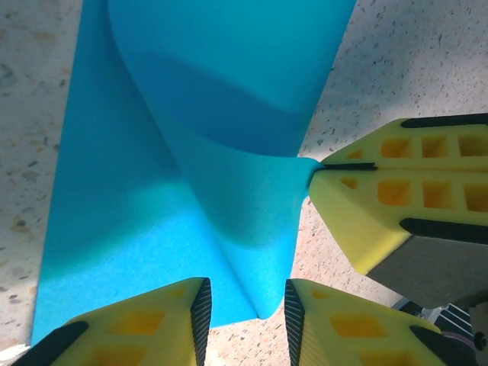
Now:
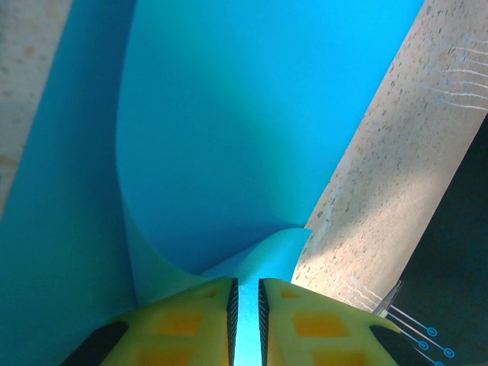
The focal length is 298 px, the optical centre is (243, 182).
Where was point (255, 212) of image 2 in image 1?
[247, 129]
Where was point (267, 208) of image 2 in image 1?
[258, 127]
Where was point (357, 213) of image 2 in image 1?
hidden
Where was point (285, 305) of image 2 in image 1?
on the gripper
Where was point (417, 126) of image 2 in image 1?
[434, 61]
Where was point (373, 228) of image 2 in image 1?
hidden
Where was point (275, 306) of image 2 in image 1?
on the gripper
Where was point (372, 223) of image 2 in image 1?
hidden
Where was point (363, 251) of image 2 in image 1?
hidden
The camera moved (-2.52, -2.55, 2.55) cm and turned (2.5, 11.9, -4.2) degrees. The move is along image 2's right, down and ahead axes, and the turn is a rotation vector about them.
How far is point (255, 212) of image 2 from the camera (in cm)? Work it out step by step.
Match in image 1: (247, 129)
Lens distortion: small
Without the rotation = (247, 129) rotated by (-2.5, -11.9, 4.2) degrees = (188, 140)
Shift in y = 140 - 212 = -72 px
Pixels from centre = 140 - 182 = -42 px
Depth = (focal length · move down - pixels from centre · move ahead) / shift = (298 · (-2.55) - (-42) · 2.55) / (-72) = (-759.9 - (-107.1)) / (-72) = -652.8 / (-72) = 9.1 cm
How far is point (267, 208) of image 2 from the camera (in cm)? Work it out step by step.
Match in image 1: (258, 127)
Lens distortion: small
Without the rotation = (258, 127) rotated by (-2.5, -11.9, 4.2) degrees = (199, 139)
Shift in y = 139 - 208 = -69 px
Pixels from centre = 139 - 182 = -43 px
Depth = (focal length · move down - pixels from centre · move ahead) / shift = (298 · (-2.55) - (-43) · 2.55) / (-69) = (-759.9 - (-109.65)) / (-69) = -650.25 / (-69) = 9.4 cm
